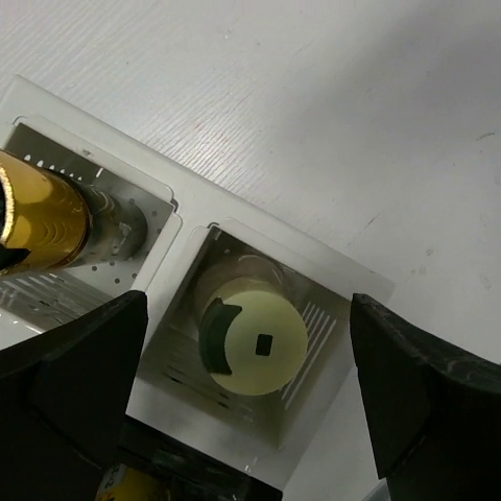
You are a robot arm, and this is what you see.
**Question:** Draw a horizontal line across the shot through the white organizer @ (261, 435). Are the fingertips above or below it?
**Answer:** In the shot, the fingertips are above the white organizer @ (261, 435).

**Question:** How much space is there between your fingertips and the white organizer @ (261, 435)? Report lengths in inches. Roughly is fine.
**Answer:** The white organizer @ (261, 435) is 3 inches away.

